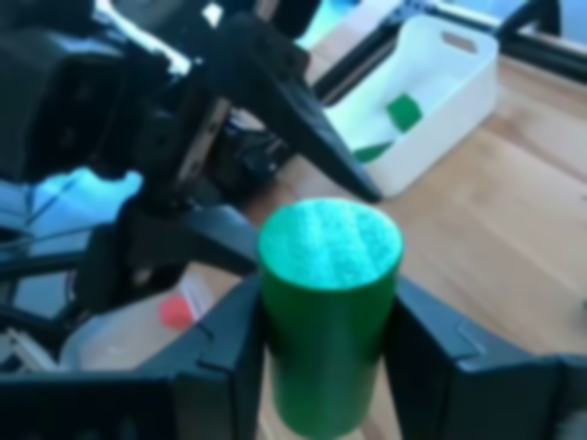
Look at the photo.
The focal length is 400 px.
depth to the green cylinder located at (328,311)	74 mm.
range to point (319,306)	73 mm.
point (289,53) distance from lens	157 mm.
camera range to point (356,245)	80 mm.
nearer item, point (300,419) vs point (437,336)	Point (437,336).
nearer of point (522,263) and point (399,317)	Point (399,317).
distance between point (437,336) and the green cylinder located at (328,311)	19 mm.
